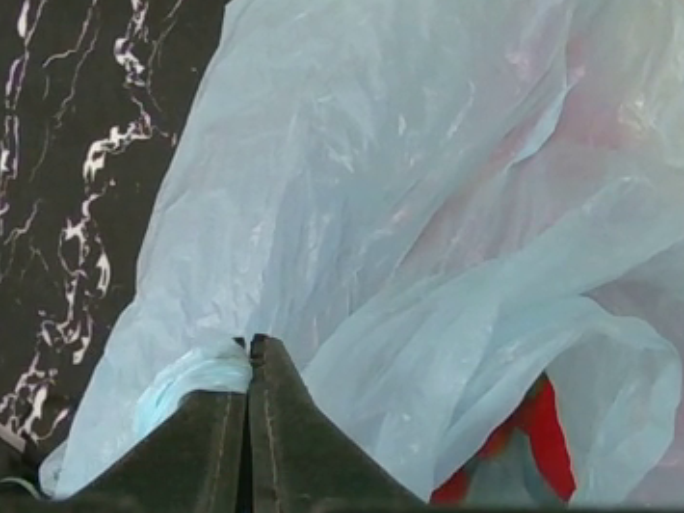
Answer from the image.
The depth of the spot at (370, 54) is 226mm.
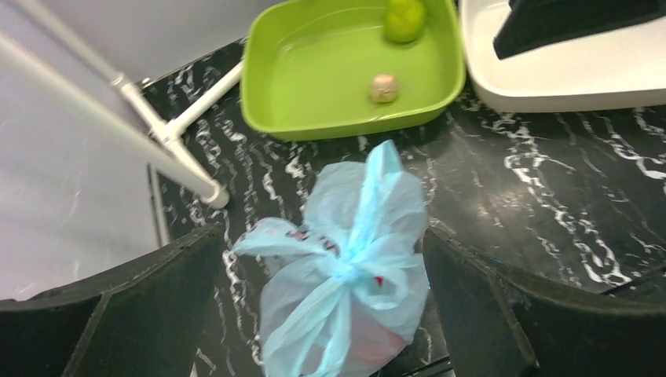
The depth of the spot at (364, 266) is 283mm.
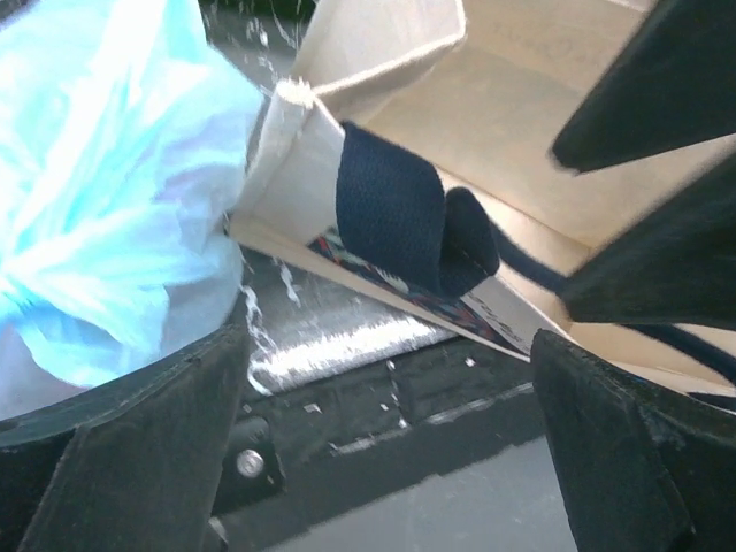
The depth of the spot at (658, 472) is 77mm.
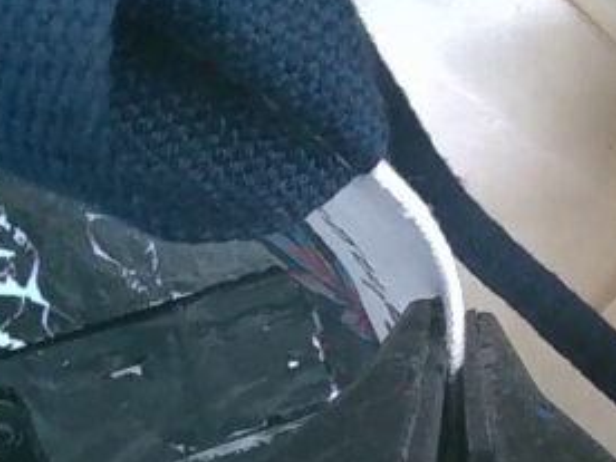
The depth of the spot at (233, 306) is 384mm.
